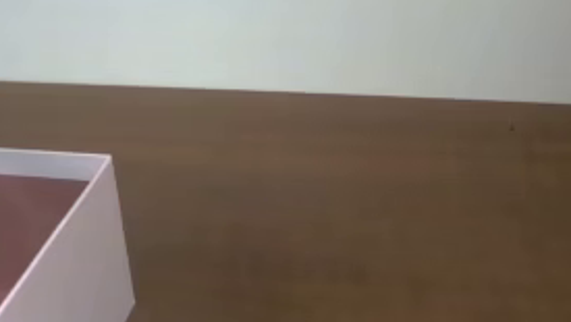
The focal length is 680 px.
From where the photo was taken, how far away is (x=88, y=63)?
0.646 meters

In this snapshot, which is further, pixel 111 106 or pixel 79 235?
pixel 111 106

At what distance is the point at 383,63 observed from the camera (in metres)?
0.612

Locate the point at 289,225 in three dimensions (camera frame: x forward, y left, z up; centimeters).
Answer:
(44.0, -0.3, -4.2)

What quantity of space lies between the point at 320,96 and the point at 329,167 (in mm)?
132

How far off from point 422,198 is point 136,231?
195 mm

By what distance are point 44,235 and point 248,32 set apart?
31.2 cm

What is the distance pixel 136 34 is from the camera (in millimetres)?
627

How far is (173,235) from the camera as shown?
0.432 m

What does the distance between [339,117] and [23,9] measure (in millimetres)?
308

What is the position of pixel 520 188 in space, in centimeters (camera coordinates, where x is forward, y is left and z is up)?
(47.7, -16.8, -1.9)

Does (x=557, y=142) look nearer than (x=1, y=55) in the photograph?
Yes

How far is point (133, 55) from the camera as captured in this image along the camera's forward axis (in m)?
0.637

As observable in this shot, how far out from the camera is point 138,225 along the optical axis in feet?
1.451

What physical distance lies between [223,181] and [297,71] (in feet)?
0.580

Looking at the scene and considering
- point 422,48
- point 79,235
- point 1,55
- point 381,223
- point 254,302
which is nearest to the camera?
point 79,235

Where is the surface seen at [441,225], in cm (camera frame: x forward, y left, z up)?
(43.9, -10.2, -4.2)

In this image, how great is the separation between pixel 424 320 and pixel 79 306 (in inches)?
6.98

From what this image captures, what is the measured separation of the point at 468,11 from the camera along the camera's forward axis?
22.74 inches

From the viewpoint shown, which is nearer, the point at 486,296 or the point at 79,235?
the point at 79,235

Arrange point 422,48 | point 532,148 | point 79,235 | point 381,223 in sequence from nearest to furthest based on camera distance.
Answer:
1. point 79,235
2. point 381,223
3. point 532,148
4. point 422,48

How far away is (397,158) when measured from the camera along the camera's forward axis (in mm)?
517

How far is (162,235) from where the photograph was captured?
0.432 metres
